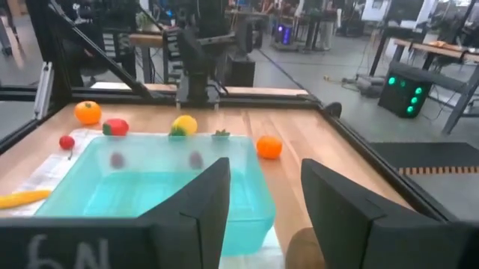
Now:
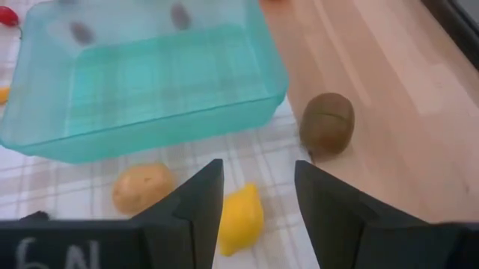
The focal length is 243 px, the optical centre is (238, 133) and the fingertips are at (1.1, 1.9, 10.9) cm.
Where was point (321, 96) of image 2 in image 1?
[303, 229]
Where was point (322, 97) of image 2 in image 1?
[304, 231]
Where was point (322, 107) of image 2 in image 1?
[304, 239]
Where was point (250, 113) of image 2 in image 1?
[243, 235]
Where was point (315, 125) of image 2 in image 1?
[298, 253]
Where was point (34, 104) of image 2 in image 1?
[63, 204]
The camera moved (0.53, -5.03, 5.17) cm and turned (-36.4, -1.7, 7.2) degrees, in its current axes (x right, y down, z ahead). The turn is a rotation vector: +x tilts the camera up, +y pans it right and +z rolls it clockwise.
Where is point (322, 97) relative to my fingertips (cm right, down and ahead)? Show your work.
In image 1: (304, 231)
Lens distortion: small
With the camera's turn undone = (304, 231) rotated by (36.4, 1.7, -7.2) degrees = (311, 62)
Disparity in y = 62 − 97 = -35 px
Pixels from centre = 62 − 133 = -71 px
Depth = (focal length × move down − pixels from centre × move ahead) / disparity = (243 × (-5.03) − (-71) × 5.17) / (-35) = (-1222.29 − (-367.07)) / (-35) = -855.22 / (-35) = 24.4 cm
Right of the camera = (x − centre x) × depth / focal length = (322 − 238) × 24.4 / 243 = 8.4 cm
Down from the camera = (y − centre y) × depth / focal length = (97 − 133) × 24.4 / 243 = -3.6 cm
From the fingertips = (right, down, depth) − fingertips = (8.4, -3.6, 24.4) − (1.1, 1.9, 10.9) = (7.3, -5.5, 13.5) cm
Between the fingers? no
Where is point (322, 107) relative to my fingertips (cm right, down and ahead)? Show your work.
In image 1: (304, 239)
Lens distortion: small
With the camera's turn undone = (304, 239) rotated by (36.4, 1.7, -7.2) degrees = (311, 69)
Disparity in y = 69 − 107 = -38 px
Pixels from centre = 69 − 133 = -64 px
Depth = (focal length × move down − pixels from centre × move ahead) / disparity = (243 × (-5.03) − (-64) × 5.17) / (-38) = (-1222.29 − (-330.88)) / (-38) = -891.41 / (-38) = 23.5 cm
Right of the camera = (x − centre x) × depth / focal length = (322 − 238) × 23.5 / 243 = 8.1 cm
Down from the camera = (y − centre y) × depth / focal length = (107 − 133) × 23.5 / 243 = -2.5 cm
From the fingertips = (right, down, depth) − fingertips = (8.1, -2.5, 23.5) − (1.1, 1.9, 10.9) = (7.0, -4.4, 12.6) cm
Between the fingers? no
